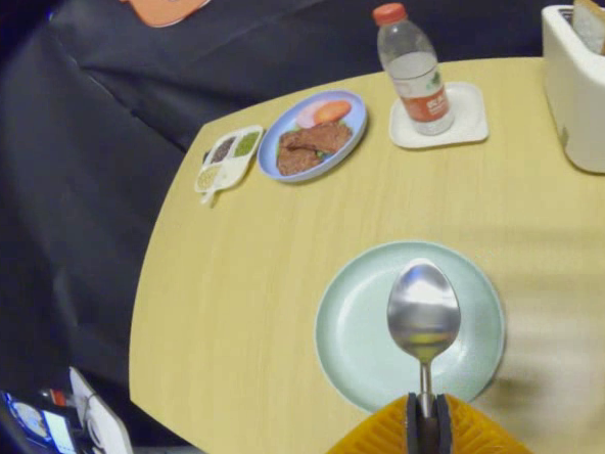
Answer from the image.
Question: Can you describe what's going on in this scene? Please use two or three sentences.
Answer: A gripper holds a metal spoon above a pale green plate on a light wood-coloured table. Further back are a blue plate of food, a small white divided dish, a bottle on a white square dish, and part of a white appliance that looks like a toaster. Dark fabric surrounds the table.

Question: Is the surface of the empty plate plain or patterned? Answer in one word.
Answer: Plain

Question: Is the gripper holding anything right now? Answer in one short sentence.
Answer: Yes, it is holding a metal spoon.

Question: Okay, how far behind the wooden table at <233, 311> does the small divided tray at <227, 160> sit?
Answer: 174 millimeters.

